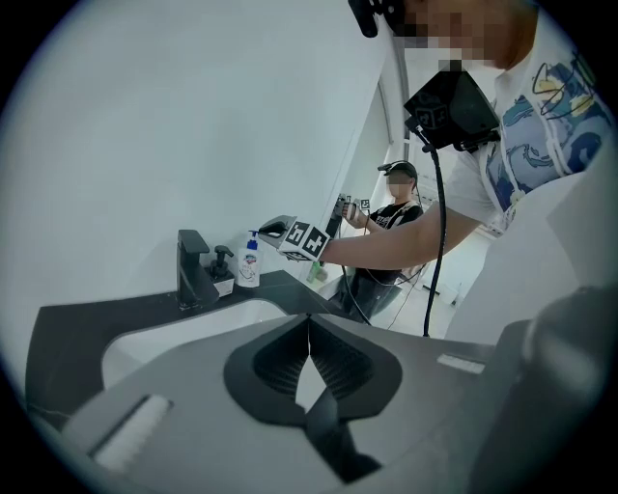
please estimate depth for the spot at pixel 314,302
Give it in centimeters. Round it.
49

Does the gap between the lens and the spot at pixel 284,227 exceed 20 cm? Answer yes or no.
Yes

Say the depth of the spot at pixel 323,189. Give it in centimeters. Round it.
65

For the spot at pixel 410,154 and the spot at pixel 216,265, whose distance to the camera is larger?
spot at pixel 410,154

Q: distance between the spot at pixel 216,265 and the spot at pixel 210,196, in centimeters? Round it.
18

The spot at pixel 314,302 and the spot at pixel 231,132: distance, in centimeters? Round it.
56

